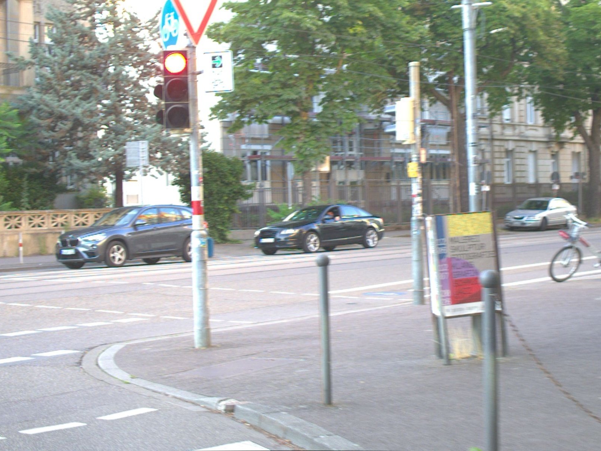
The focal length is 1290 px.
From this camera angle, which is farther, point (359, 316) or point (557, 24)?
point (557, 24)

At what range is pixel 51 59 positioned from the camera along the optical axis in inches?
1707

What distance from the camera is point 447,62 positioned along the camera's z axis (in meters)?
51.6

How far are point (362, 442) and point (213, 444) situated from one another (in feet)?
3.58

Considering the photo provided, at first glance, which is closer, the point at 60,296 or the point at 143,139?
the point at 60,296

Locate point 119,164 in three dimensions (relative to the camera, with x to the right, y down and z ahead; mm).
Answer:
(-5875, -1980, 41777)

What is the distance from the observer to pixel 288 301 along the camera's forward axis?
20469 millimetres

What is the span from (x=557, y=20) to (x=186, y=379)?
45720 millimetres

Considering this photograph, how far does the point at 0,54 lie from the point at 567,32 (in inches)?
945

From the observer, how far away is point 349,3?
42387 mm

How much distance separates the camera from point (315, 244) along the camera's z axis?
3784 cm

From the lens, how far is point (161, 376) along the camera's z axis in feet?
37.8

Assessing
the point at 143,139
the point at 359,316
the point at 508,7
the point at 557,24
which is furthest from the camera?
the point at 557,24

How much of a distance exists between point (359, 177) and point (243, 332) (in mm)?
49428

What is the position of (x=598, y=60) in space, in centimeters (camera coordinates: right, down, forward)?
(1294, -709, 5595)

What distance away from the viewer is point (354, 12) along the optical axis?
42.8m

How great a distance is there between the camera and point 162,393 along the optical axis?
34.9 ft

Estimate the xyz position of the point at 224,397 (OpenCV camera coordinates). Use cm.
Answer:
(-60, 134, 1009)

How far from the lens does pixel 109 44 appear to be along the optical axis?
4269 centimetres

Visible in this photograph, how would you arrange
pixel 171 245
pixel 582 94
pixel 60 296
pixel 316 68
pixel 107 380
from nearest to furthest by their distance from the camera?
1. pixel 107 380
2. pixel 60 296
3. pixel 171 245
4. pixel 316 68
5. pixel 582 94

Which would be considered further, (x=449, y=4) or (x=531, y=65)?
(x=531, y=65)

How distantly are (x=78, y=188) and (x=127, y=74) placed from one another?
4.88m

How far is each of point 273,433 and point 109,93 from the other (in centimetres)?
3476
